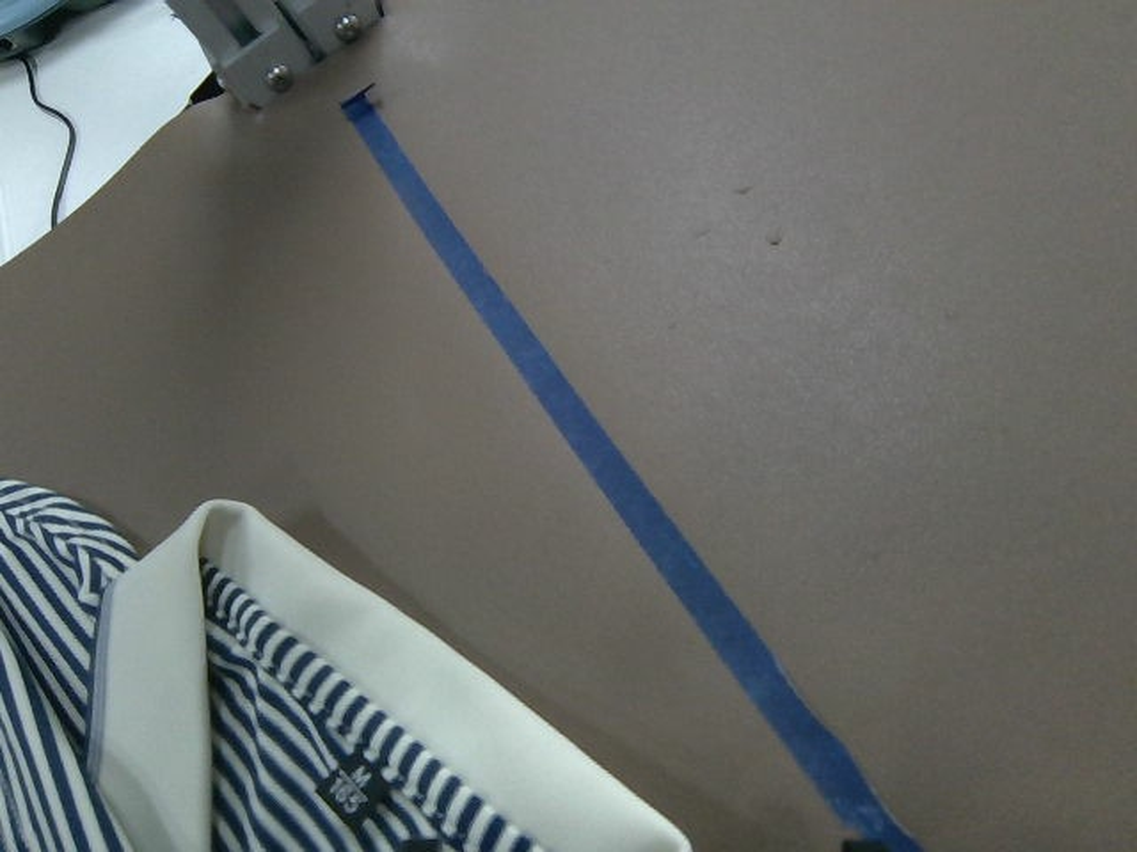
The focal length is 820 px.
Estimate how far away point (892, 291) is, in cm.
21.2
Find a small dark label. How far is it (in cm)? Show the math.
Location: (352, 790)
Edge pixels: (335, 809), (378, 769)
Apparent size = sqrt((378 - 335)^2 + (809 - 769)^2) = 59 px
Physical size: about 1.4 cm
Depth = focal length * physical size / apparent size = 820 * 1.4 / 59 = 19.5 cm
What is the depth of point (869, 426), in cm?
19.9
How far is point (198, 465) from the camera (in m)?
0.264
